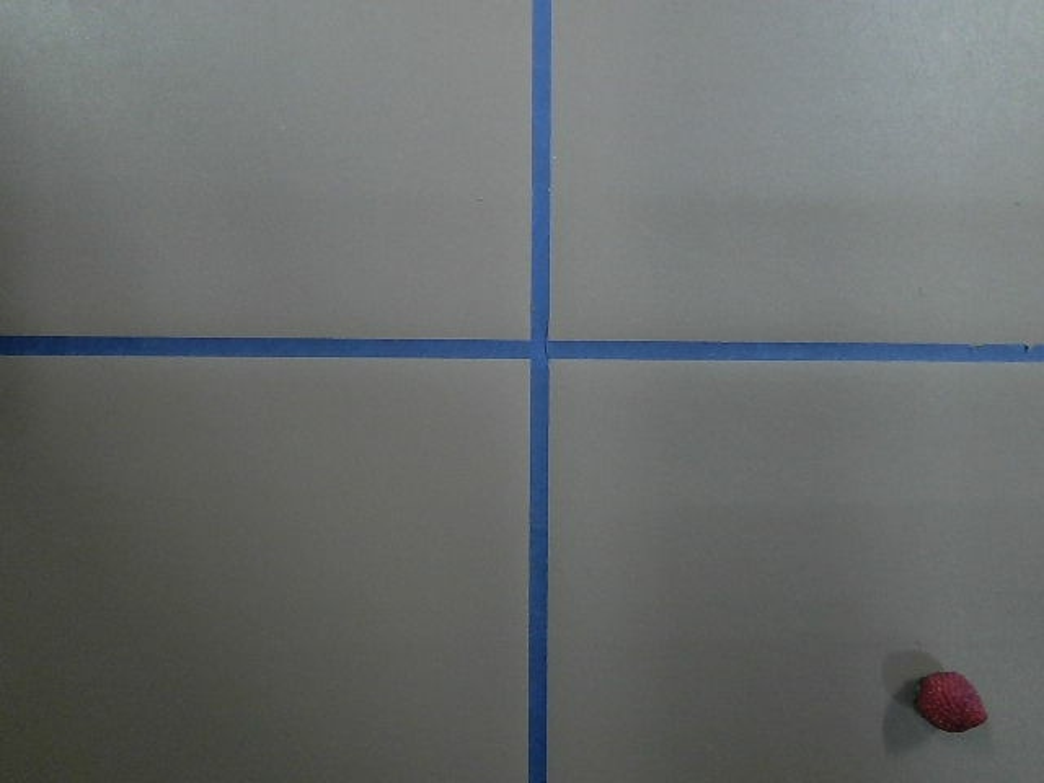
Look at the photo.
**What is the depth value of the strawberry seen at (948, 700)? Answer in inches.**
About 15.2 inches.

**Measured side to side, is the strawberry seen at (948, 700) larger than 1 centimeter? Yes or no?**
Yes

